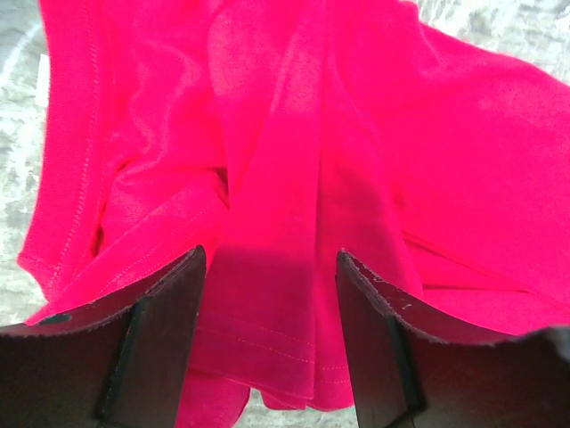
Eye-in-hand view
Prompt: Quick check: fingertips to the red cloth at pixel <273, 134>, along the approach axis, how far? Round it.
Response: 2 inches

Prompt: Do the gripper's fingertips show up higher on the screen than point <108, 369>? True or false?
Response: True

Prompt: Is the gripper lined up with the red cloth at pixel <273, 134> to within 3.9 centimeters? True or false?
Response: True

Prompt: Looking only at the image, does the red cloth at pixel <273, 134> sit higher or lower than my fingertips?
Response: Higher

